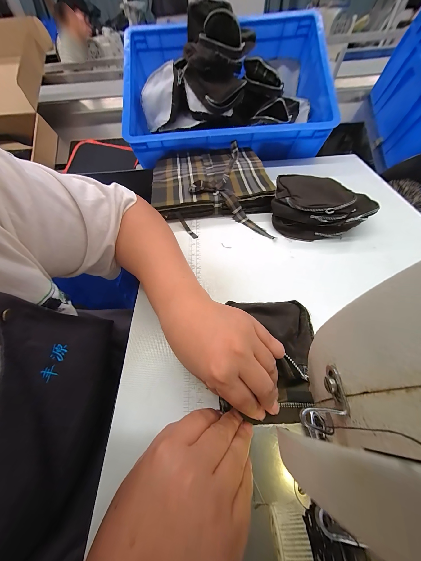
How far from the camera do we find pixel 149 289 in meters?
0.219

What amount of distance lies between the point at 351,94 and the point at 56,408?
1182mm

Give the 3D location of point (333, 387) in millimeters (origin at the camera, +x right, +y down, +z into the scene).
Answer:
(52, 45, 80)

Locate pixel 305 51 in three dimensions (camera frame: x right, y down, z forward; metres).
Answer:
(0.273, -0.658, 0.541)

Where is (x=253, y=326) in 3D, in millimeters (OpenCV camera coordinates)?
(42, 45, 184)

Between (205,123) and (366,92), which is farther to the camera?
(366,92)

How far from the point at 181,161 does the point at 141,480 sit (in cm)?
54.5

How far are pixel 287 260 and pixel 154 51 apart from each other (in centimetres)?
70.8

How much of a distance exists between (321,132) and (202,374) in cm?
60.7

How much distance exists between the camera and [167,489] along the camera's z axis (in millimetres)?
113

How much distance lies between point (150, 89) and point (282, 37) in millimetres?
405

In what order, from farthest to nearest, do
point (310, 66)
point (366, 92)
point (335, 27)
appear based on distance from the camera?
point (335, 27) → point (366, 92) → point (310, 66)

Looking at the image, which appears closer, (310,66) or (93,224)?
(93,224)

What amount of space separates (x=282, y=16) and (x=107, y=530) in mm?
978

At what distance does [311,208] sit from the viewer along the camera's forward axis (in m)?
0.328

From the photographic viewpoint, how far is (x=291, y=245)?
0.340 metres

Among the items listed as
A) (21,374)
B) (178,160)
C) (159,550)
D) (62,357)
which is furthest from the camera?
(178,160)

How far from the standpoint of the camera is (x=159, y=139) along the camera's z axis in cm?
45.5

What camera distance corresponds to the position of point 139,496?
0.113 m

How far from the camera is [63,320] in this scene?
0.219 meters

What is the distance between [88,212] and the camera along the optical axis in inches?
8.96

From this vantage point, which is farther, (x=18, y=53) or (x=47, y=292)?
(x=18, y=53)

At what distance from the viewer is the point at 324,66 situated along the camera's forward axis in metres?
0.493
